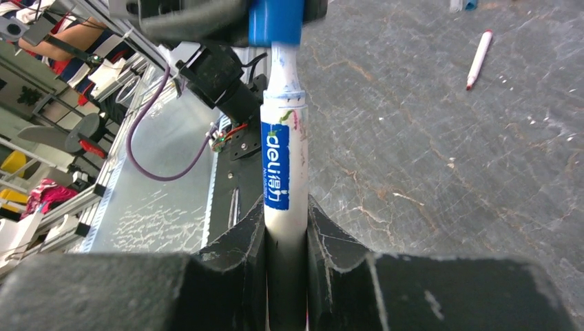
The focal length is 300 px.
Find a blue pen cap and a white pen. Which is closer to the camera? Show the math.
Blue pen cap: at (282, 23), depth ≈ 8.0 cm
White pen: at (485, 39), depth ≈ 34.0 cm
Compare the depths: 8.0 < 34.0
Closer to the camera: blue pen cap
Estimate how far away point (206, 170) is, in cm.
52.9
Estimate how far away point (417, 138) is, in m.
0.330
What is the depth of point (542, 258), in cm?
21.9
